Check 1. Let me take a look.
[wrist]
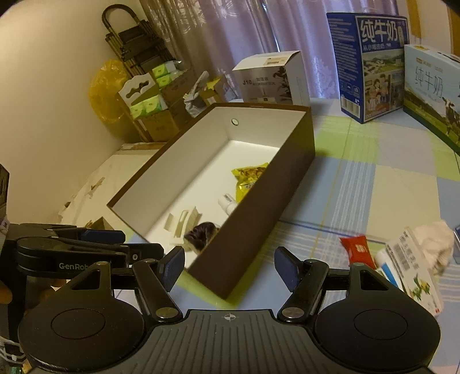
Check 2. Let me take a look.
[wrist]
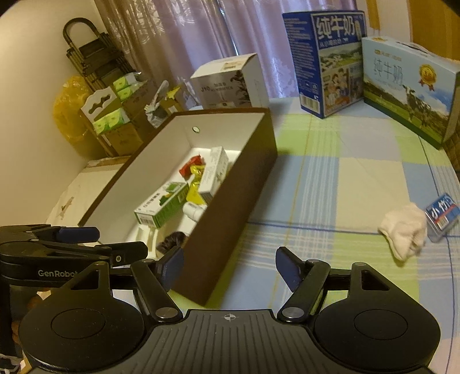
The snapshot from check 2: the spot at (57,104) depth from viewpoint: 41 in.
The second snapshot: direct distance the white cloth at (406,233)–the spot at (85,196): 59 in.
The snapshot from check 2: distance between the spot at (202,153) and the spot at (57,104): 54 in.
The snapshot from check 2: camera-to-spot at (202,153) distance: 21 in.
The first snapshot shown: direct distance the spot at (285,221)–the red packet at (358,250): 5 in.
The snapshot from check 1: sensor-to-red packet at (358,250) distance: 10 in.
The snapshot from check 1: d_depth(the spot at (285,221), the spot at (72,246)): 9 in.
